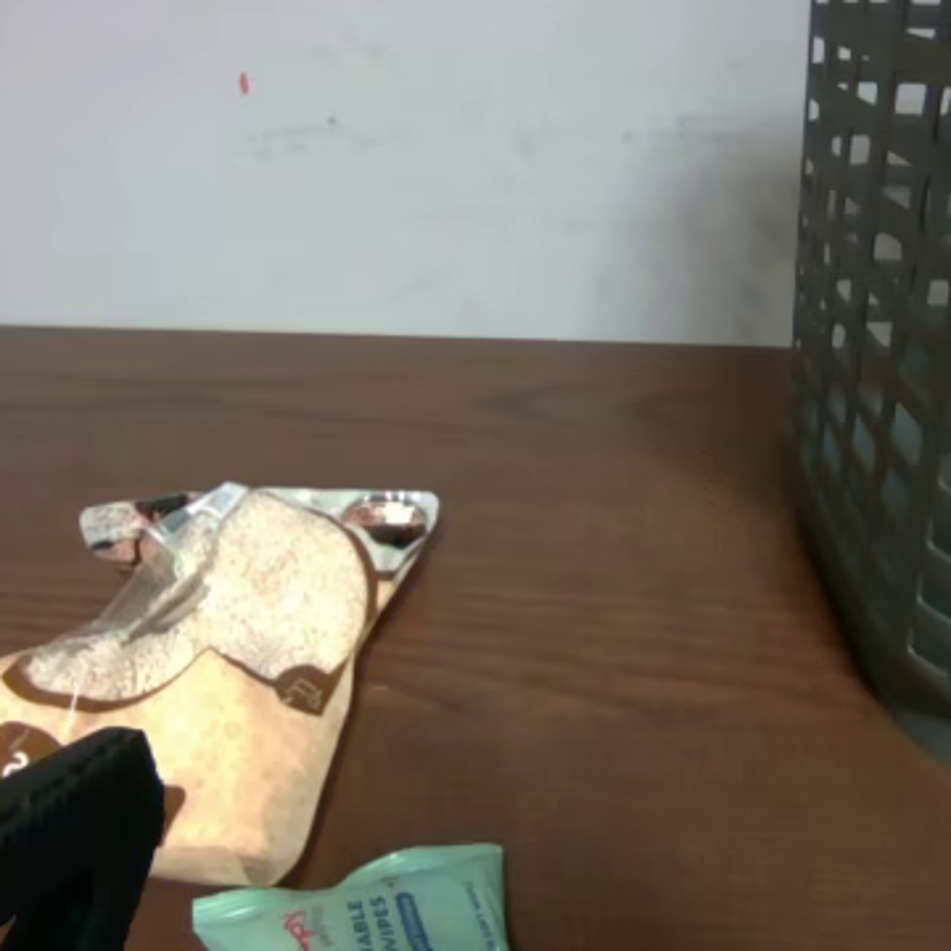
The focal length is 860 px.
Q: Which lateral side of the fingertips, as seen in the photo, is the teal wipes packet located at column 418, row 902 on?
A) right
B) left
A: B)
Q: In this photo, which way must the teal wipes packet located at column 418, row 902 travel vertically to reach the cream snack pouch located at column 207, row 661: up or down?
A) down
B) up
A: B)
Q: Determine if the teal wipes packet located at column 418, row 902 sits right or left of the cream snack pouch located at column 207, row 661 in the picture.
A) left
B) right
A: B)
